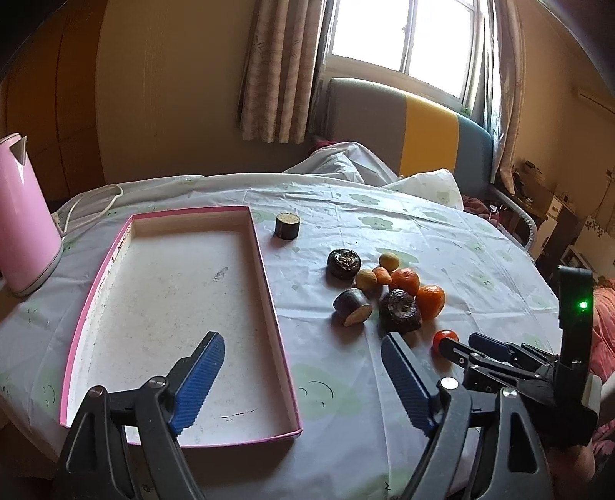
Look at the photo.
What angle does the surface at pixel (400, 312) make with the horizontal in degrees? 13 deg
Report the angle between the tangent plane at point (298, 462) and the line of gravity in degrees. 90 deg
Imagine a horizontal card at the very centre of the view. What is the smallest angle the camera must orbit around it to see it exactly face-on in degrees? 54 deg
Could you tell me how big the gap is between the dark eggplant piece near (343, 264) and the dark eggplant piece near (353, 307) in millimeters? 44 mm
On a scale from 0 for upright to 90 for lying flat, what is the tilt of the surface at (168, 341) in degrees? 89 deg
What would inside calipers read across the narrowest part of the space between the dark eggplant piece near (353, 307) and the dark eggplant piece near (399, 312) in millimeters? 10 mm
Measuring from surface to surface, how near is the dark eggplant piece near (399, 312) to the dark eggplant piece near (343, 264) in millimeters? 52 mm
